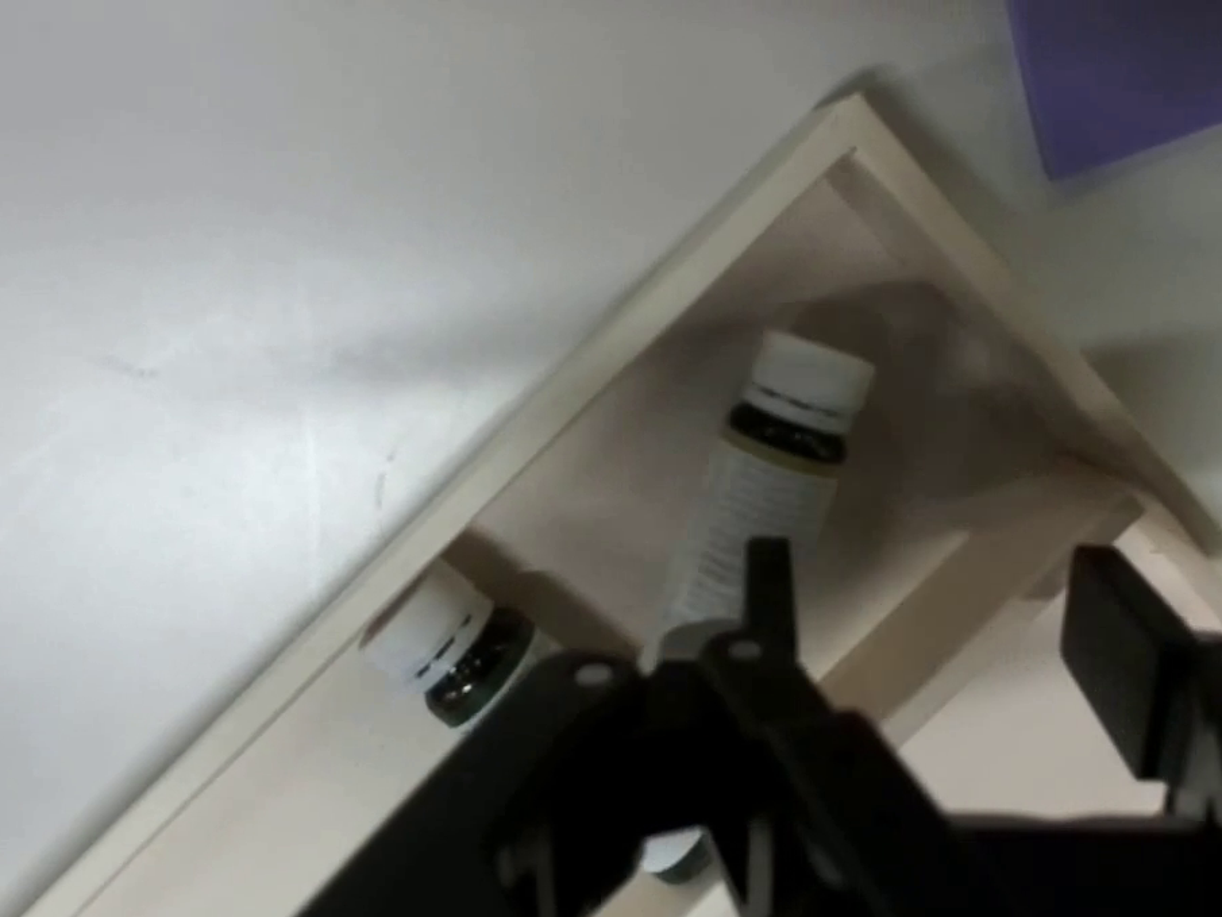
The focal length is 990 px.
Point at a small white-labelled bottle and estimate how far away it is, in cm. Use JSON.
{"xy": [779, 457], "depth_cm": 17.5}
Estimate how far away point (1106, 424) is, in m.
0.187
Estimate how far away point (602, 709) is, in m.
0.111
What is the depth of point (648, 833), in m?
0.119
